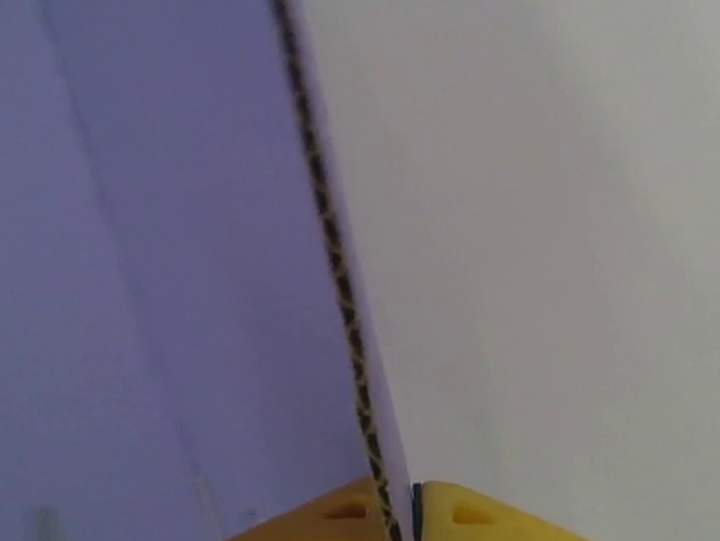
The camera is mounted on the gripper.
[request] Estimate the distance between the camera and the card at [67, 288]. Measure in mm. No need to be exact. Just the number.
[reply] 218
[request] Estimate the distance between the camera and the spot at [460, 178]. Measure in mm. No need to be exact. Just the number.
[reply] 255
[request] Estimate the distance between the camera and the spot at [573, 177]. Measure in mm. No need to be exact. Just the number.
[reply] 268
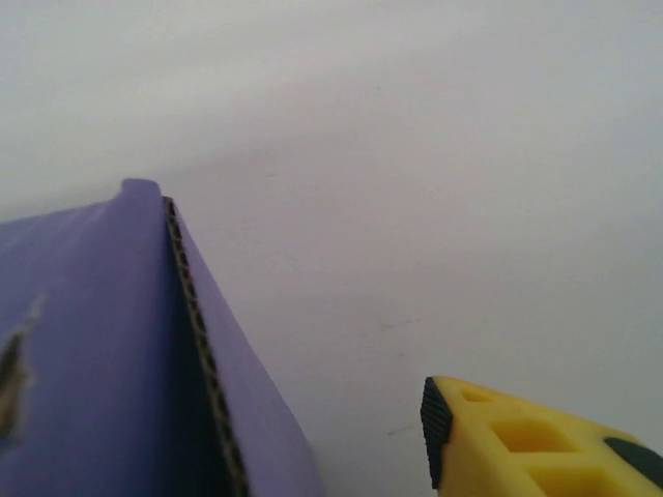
[request] Estimate the distance between the camera and the spot at [477, 355]. Measure in mm. No need to be exact. Just the number.
[reply] 133
[request] Estimate the distance between the camera and the spot at [290, 145]. Measure in mm. No need to be exact. Just the number.
[reply] 174
[request] Estimate the distance between the camera and the spot at [340, 356]. Measure in mm. No need to be exact. Just the number.
[reply] 136
